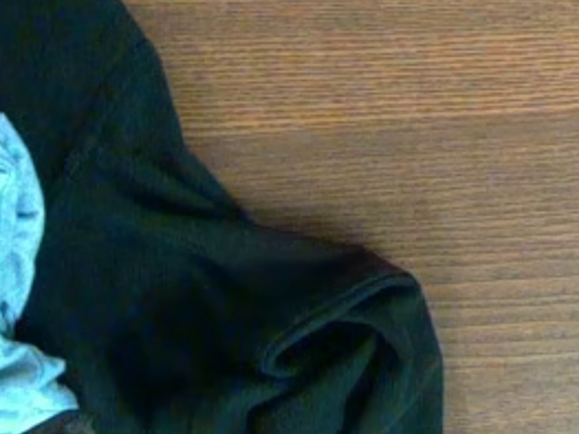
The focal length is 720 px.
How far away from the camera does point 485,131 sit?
0.946ft

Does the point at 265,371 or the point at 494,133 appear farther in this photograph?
the point at 494,133

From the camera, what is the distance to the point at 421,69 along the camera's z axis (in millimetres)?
293

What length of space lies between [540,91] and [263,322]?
0.15m

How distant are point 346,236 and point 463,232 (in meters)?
0.05

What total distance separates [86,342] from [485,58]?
19.0 centimetres

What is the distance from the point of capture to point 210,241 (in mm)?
289

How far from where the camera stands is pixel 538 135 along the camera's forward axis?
28.5 cm

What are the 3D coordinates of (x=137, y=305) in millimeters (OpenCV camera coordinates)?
(-55, 33, 291)

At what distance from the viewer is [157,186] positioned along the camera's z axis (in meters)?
0.29

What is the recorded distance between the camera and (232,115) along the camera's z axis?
0.997ft

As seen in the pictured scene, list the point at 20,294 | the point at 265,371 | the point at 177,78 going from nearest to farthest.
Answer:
the point at 265,371, the point at 20,294, the point at 177,78

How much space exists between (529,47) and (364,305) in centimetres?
12.8

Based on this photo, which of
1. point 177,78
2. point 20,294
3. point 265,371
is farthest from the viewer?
point 177,78

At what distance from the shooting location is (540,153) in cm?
28.5

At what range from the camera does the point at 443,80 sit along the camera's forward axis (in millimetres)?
291

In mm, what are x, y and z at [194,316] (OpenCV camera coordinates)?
(-34, 38, 291)

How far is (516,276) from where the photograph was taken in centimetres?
28.6

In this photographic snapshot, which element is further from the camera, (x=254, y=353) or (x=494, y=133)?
(x=494, y=133)

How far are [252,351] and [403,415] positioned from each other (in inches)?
2.38

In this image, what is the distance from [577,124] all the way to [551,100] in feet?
0.05

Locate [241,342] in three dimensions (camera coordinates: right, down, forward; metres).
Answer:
(-0.016, 0.046, 0.275)

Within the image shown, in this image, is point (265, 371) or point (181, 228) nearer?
point (265, 371)
